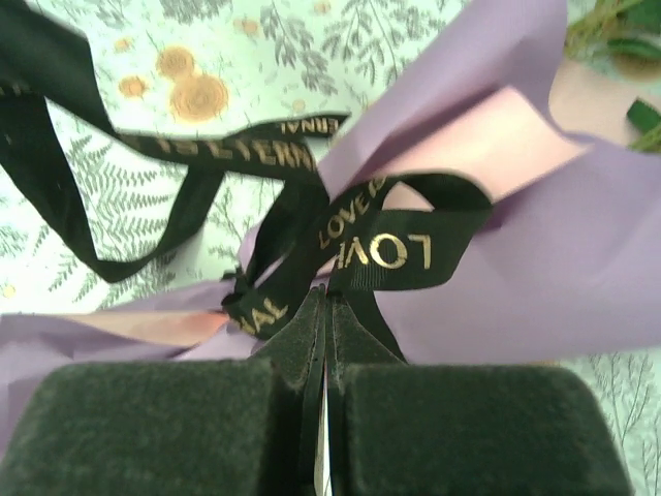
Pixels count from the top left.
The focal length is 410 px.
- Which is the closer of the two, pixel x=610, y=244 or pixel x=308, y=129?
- Pixel x=610, y=244.
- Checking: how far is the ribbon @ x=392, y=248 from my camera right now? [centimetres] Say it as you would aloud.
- Twelve centimetres.
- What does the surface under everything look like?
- It is a pale surface printed with leaves, ferns and round tan shapes.
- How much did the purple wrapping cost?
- The photo can't tell me what it cost.
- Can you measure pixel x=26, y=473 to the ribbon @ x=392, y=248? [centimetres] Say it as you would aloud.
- Ten centimetres.
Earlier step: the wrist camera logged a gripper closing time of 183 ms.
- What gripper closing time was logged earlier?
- 183 ms
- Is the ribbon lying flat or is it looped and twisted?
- It is looped and twisted.
